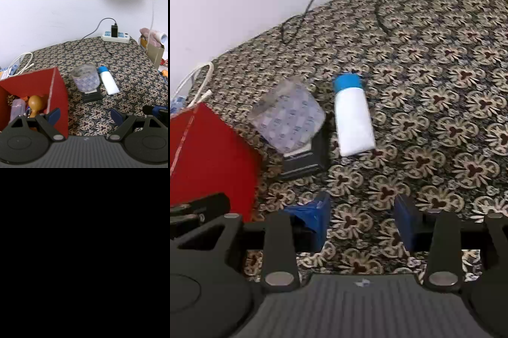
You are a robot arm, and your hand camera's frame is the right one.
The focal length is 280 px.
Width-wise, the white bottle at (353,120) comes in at 44 millimetres.
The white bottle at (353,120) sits 327 millimetres from the camera.
